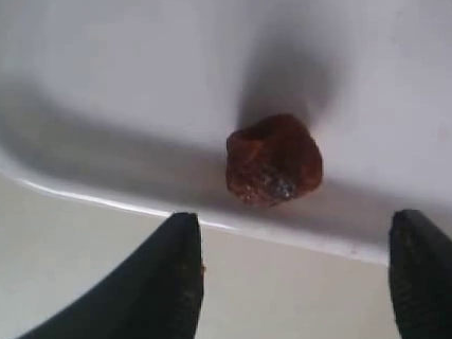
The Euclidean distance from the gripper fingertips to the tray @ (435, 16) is 2.8 inches.
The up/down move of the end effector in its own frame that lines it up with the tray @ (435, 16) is 1.8 inches up.
